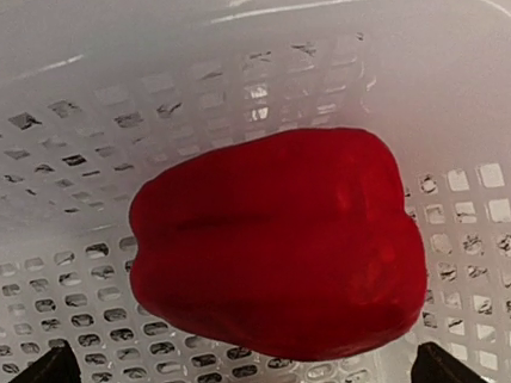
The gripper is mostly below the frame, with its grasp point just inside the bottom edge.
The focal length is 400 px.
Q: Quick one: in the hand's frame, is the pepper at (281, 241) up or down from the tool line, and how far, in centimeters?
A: It's 2.6 centimeters up.
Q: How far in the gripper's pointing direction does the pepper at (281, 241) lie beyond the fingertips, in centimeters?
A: The pepper at (281, 241) is 2.3 centimeters ahead.
